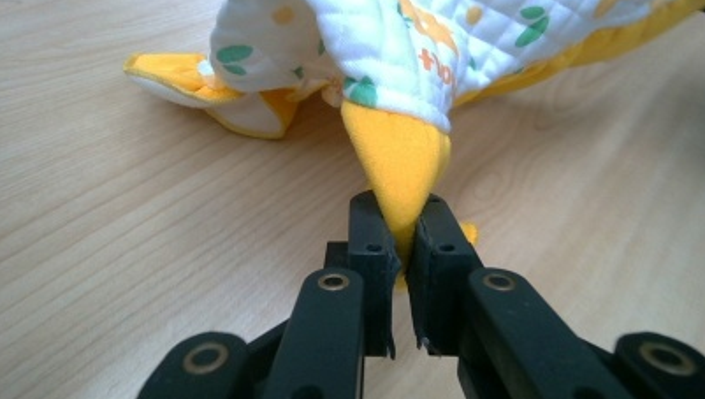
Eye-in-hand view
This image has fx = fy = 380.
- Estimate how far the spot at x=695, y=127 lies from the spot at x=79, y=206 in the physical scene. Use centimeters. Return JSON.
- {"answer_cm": 39.0}
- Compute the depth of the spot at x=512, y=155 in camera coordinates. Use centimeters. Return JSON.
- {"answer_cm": 23.1}
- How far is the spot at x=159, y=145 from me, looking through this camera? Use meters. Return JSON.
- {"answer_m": 0.197}
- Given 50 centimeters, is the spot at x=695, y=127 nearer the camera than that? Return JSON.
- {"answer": true}
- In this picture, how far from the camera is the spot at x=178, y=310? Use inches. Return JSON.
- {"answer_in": 6.2}
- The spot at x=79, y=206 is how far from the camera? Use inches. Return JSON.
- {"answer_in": 6.8}
